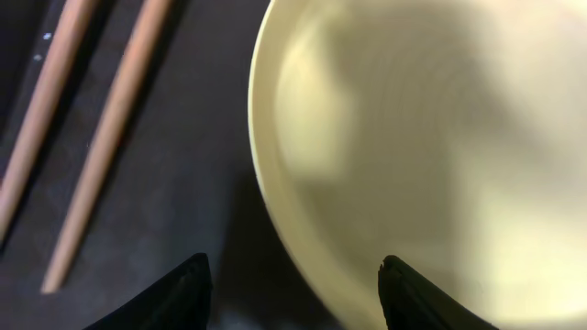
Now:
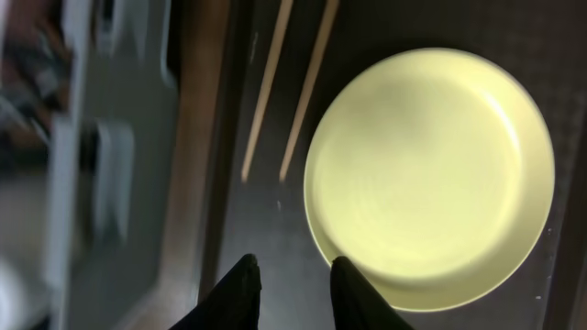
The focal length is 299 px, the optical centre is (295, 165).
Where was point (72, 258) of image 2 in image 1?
out of view
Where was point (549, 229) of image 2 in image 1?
out of view
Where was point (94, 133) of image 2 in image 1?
out of view
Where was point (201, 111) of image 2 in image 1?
out of view
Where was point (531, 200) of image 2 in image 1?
out of view
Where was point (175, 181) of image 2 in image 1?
out of view
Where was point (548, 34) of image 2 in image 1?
out of view
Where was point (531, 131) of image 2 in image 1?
out of view
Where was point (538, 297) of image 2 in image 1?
out of view
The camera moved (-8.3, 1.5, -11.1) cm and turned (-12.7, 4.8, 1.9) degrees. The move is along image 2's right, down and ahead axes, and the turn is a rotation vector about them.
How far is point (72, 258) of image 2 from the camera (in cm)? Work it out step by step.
Match in image 1: out of view, so can't triangulate
Estimated depth ≈ 11.7 cm
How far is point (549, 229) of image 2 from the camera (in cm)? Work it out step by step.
Match in image 1: out of view, so can't triangulate
Estimated depth ≈ 24.1 cm
